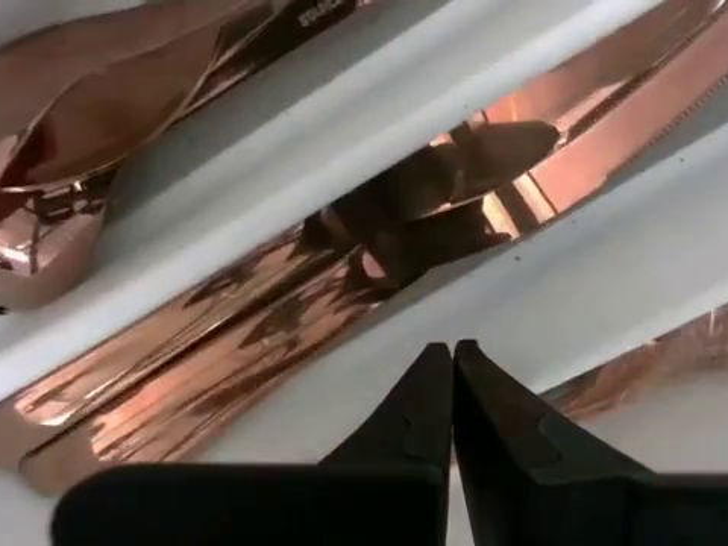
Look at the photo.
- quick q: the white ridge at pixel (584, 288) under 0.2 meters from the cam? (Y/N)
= Y
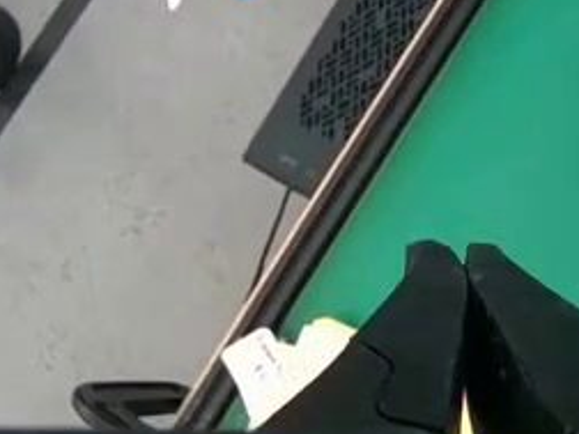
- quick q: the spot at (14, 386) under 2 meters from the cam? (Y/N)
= Y
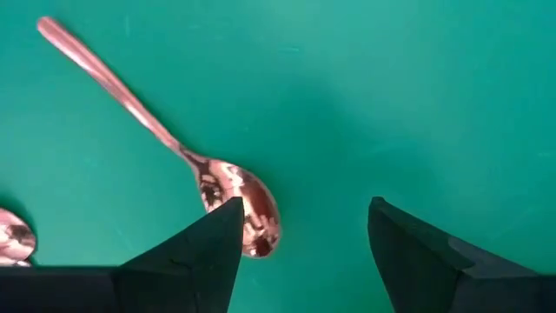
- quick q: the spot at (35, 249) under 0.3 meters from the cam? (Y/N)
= Y
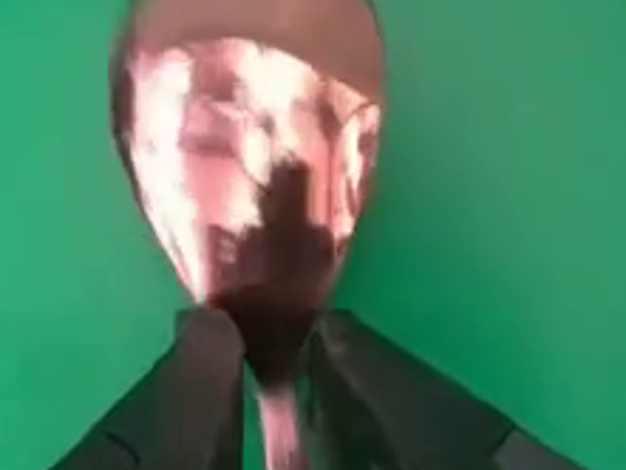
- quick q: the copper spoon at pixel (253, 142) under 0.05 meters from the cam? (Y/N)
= N
